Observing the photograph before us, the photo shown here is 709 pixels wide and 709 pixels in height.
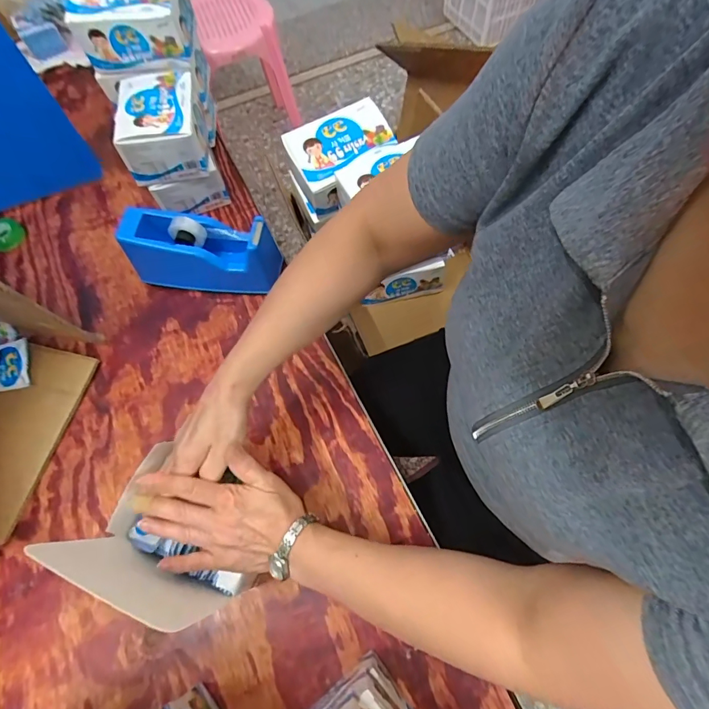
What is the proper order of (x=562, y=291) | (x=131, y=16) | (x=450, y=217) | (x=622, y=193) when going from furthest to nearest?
(x=131, y=16)
(x=450, y=217)
(x=562, y=291)
(x=622, y=193)

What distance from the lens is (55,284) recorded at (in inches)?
26.04

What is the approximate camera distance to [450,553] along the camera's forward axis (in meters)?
0.347

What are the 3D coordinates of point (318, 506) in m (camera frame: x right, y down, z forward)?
(-0.042, 0.180, 0.498)

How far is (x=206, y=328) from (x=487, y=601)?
19.17 inches

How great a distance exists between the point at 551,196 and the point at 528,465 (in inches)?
6.05

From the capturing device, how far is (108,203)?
0.737 m

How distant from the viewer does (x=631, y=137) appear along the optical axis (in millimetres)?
186

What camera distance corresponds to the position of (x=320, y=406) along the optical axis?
55.4 cm

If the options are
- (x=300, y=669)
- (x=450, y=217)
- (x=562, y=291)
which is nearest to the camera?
(x=562, y=291)

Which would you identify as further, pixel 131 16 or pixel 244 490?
pixel 131 16

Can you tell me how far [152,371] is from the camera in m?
0.592

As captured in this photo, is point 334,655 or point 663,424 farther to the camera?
point 334,655

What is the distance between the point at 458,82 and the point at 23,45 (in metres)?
1.004

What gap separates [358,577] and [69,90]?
114.6cm

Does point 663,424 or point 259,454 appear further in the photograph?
point 259,454

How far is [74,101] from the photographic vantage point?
0.917m

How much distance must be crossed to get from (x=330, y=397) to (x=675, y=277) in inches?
16.59

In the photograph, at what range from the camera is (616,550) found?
0.716 feet

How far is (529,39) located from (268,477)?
1.228 ft

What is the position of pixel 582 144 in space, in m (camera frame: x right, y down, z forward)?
(0.113, -0.104, 0.209)

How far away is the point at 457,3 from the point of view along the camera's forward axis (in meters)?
1.757

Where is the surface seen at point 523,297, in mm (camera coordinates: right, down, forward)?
(102, -34, 254)
